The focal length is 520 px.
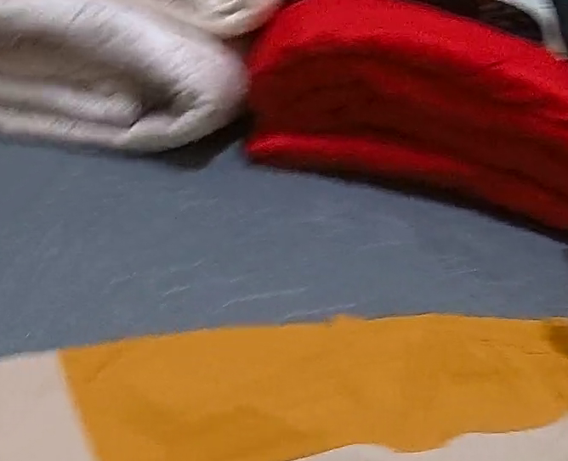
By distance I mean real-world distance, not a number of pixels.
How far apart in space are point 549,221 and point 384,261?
31.8 cm

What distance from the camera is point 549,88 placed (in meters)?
0.587

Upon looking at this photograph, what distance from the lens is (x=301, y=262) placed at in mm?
525

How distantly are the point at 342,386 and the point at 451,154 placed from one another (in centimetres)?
42.9

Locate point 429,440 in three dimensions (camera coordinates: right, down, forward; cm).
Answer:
(10.2, 13.8, 32.8)

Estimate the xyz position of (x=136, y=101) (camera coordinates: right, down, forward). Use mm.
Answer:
(-187, -178, 664)

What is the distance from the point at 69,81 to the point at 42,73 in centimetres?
4.6

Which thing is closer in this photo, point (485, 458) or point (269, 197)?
point (485, 458)

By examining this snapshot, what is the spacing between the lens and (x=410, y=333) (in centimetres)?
42.9

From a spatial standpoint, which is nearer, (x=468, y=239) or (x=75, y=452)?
(x=75, y=452)

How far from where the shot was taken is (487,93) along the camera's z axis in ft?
1.969

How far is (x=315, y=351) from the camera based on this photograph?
38.3 cm

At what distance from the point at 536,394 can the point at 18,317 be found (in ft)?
1.444

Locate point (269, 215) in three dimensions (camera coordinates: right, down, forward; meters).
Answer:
(-0.016, -0.017, 0.595)

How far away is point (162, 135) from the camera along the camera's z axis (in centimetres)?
66.0

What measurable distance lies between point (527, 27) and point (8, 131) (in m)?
0.773

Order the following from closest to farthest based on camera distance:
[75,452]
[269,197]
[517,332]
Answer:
1. [75,452]
2. [517,332]
3. [269,197]

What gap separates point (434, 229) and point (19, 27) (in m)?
0.614

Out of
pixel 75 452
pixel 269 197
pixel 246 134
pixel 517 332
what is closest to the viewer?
pixel 75 452

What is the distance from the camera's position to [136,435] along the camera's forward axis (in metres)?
0.304

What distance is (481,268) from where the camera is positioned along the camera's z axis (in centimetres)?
58.8

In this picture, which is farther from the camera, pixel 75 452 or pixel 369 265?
pixel 369 265

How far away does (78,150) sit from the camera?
687 mm
